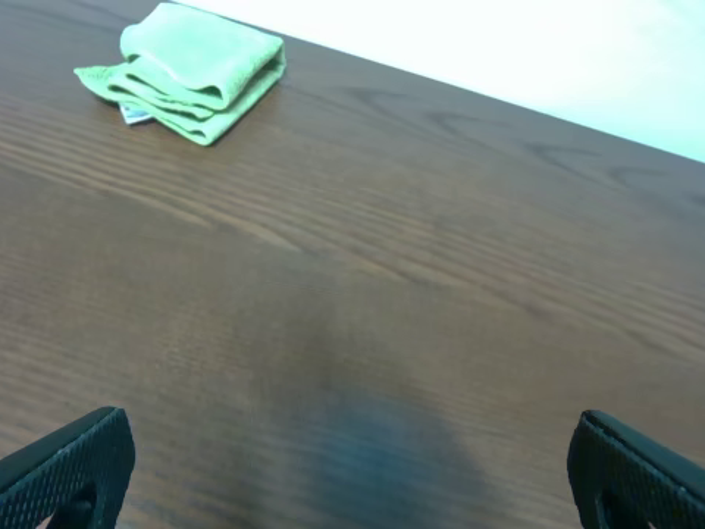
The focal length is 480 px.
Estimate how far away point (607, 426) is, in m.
0.084
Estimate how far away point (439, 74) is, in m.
0.593
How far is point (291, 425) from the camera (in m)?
0.236
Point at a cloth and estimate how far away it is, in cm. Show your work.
Pixel: (201, 66)
Edge pixels: (122, 35), (258, 99)
Size in pixels = √((258 - 122)² + (99 - 35)²) = 150 px
Actual size ≈ 12.4 cm
Depth = focal length × actual size / size in pixels = 480 × 12.4 / 150 = 39.7 cm
